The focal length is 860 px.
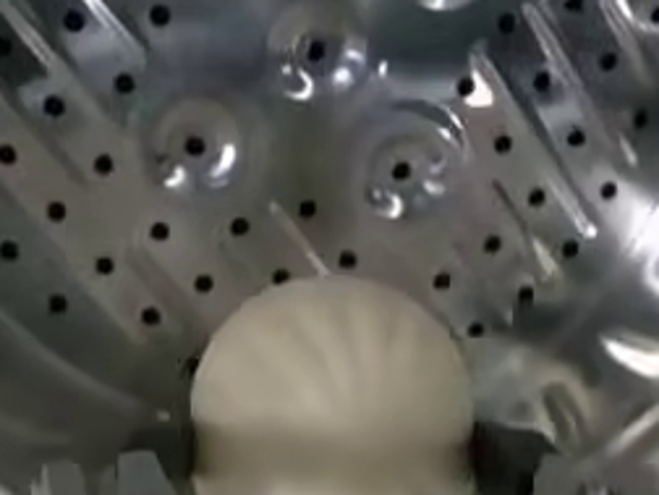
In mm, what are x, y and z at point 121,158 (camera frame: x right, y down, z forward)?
(-70, -30, 284)

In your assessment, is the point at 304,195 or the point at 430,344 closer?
the point at 430,344

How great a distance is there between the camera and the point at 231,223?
29.8 centimetres

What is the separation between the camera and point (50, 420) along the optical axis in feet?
0.86

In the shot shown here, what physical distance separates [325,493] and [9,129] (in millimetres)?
155

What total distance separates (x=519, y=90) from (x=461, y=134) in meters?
0.02

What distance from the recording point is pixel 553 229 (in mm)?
312

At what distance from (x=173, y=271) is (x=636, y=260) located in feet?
0.53

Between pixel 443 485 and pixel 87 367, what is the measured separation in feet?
0.44

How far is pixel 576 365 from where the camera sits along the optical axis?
0.946 ft

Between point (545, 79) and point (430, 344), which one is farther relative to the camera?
point (545, 79)

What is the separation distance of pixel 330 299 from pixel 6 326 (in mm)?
118

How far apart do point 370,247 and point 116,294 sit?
0.297 feet

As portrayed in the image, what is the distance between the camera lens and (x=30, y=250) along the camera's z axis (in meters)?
0.29

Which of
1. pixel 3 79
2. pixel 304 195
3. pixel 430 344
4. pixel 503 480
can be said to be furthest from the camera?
pixel 304 195

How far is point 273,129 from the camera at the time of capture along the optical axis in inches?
11.26

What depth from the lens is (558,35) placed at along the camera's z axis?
0.955ft

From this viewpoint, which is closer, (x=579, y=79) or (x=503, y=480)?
(x=503, y=480)

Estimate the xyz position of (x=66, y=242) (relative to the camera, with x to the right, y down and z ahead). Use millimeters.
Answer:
(-90, -2, 288)

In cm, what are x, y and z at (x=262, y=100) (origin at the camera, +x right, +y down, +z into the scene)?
(-2.3, -4.8, 28.3)

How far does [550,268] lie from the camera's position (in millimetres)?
316

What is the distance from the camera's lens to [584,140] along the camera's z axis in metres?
0.30

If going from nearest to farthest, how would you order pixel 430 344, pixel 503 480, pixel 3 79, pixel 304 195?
pixel 503 480 < pixel 430 344 < pixel 3 79 < pixel 304 195
